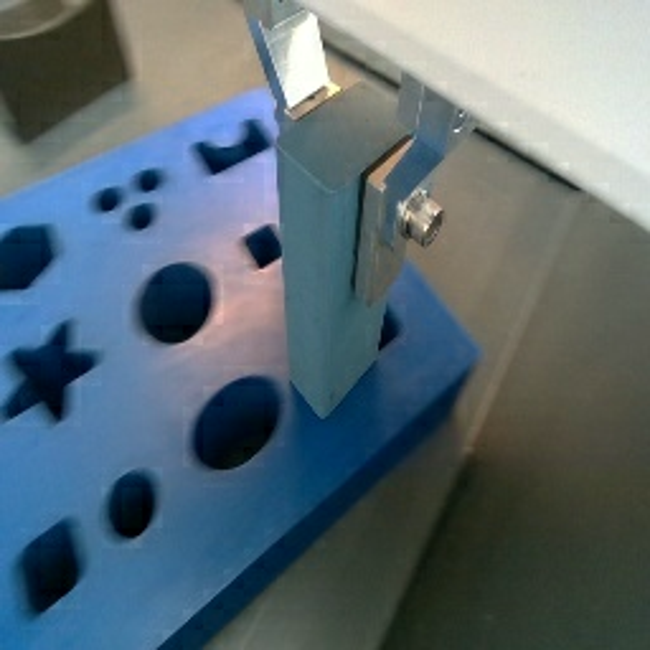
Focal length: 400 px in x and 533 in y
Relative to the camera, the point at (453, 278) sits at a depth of 11.6 in.
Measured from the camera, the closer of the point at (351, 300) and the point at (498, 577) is the point at (351, 300).
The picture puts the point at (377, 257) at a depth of 5.1 in.
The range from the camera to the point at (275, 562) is 7.0 in.
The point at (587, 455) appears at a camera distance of 9.3 in.
